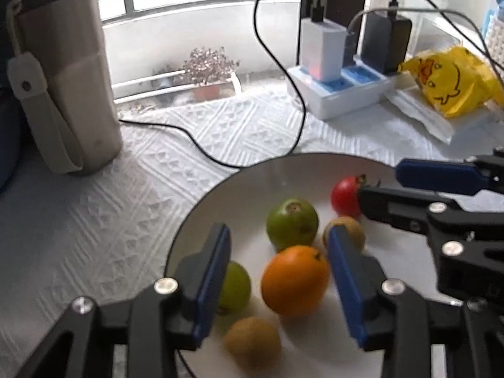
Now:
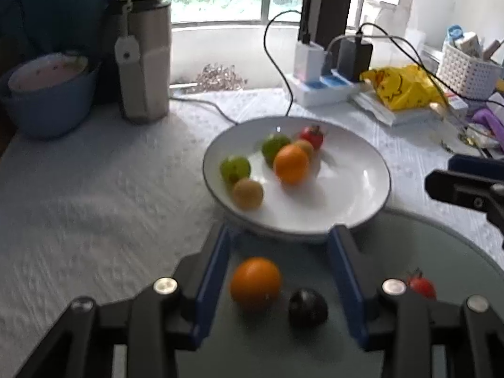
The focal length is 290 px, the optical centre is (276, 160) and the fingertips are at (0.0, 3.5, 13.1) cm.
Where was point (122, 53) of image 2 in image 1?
[19, 82]
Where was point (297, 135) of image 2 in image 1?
[328, 200]
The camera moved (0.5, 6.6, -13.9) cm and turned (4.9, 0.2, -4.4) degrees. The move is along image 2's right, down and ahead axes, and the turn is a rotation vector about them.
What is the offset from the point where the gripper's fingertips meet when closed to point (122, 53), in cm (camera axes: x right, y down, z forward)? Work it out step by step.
Same point in image 1: (19, 82)
Lens distortion: too large to triangulate
Depth by eye ≈ 27.1 cm
Right of the camera ≈ -17.0 cm
Down from the camera ≈ -11.8 cm
From the fingertips = (right, down, depth) - fingertips = (-17.0, -11.8, 27.1) - (0.0, 3.5, 13.1) = (-17.0, -15.3, 14.0) cm
Between the fingers? no
